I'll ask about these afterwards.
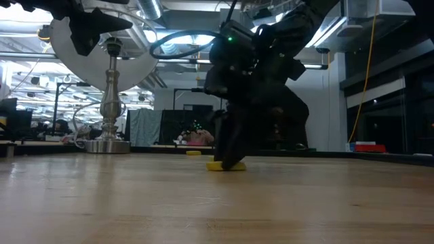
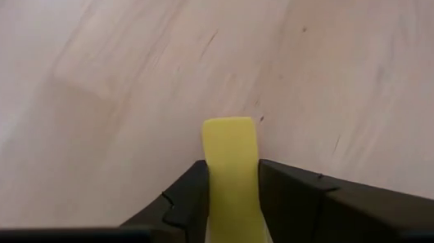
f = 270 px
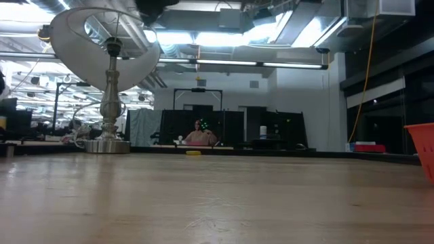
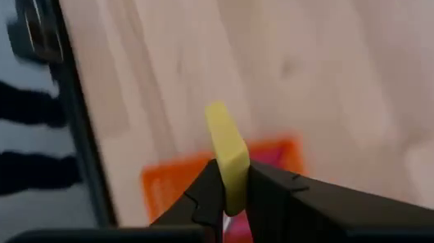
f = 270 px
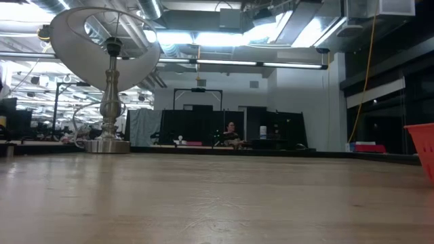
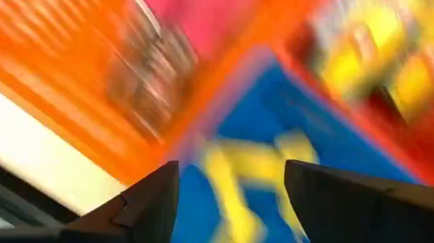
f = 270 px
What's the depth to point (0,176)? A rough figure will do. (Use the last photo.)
Point (0,176) sits about 161 millimetres away.

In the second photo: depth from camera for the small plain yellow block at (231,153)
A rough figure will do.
Looks like 98 millimetres.

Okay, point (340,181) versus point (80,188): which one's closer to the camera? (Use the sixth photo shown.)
That's point (340,181).

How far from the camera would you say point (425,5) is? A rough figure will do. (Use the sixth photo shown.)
About 146 millimetres.

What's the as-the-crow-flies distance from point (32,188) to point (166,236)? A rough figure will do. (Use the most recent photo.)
Estimated: 132 millimetres.

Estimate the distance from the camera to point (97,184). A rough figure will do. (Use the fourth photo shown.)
It's roughly 312 millimetres from the lens.

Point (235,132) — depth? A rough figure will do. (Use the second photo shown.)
99 millimetres from the camera.

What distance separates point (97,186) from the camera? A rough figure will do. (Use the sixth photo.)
The camera is 171 millimetres from point (97,186).

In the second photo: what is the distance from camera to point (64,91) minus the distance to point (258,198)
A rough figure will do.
21 millimetres farther.

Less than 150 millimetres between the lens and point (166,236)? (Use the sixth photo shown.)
Yes

